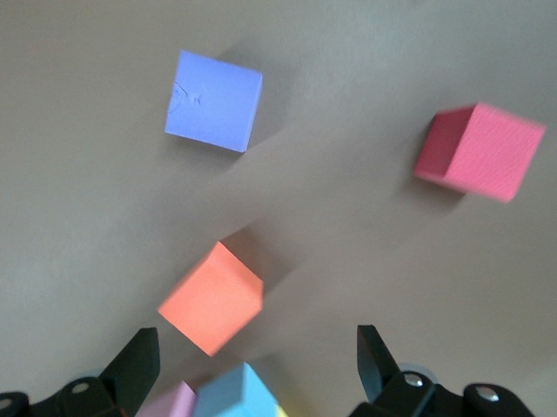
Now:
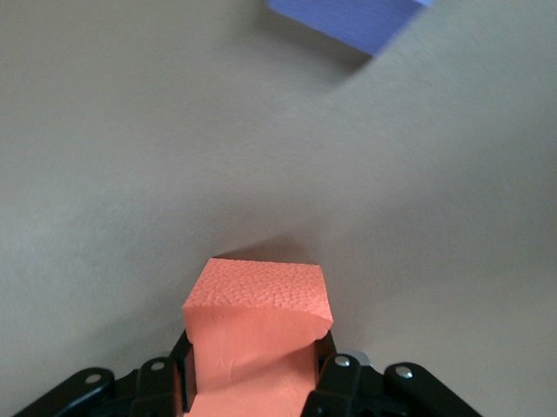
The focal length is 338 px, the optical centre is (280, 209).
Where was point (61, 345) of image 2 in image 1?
[100, 332]
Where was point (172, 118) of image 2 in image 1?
[141, 199]
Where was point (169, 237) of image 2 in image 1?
[150, 263]
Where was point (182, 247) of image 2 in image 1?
[158, 267]
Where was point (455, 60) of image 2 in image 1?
[289, 145]
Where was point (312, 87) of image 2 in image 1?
[213, 172]
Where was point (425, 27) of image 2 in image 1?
[269, 131]
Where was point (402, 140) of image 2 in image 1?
[269, 192]
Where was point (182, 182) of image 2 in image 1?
[152, 233]
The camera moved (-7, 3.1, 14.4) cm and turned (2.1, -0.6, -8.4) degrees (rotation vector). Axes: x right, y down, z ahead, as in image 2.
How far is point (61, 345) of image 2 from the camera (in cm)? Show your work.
Same point in image 1: (100, 332)
Lens distortion: small
With the camera's turn undone = (100, 332) rotated by (-2.1, 0.6, 8.4) degrees = (85, 318)
Disparity in y = 318 - 345 = -27 px
Pixels from centre = 318 - 209 = 109 px
Depth = (focal length * move down - pixels from centre * move ahead) / disparity = (338 * 3.1 - 109 * 14.4) / (-27) = (1047.8 - 1569.6) / (-27) = -521.8 / (-27) = 19.3 cm
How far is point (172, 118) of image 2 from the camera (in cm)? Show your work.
Same point in image 1: (141, 199)
Lens distortion: small
With the camera's turn undone = (141, 199) rotated by (-2.1, 0.6, 8.4) degrees = (147, 192)
Disparity in y = 192 - 118 = 74 px
Pixels from centre = 192 - 209 = -17 px
Depth = (focal length * move down - pixels from centre * move ahead) / disparity = (338 * 3.1 - (-17) * 14.4) / 74 = (1047.8 - (-244.8)) / 74 = 1292.6 / 74 = 17.5 cm
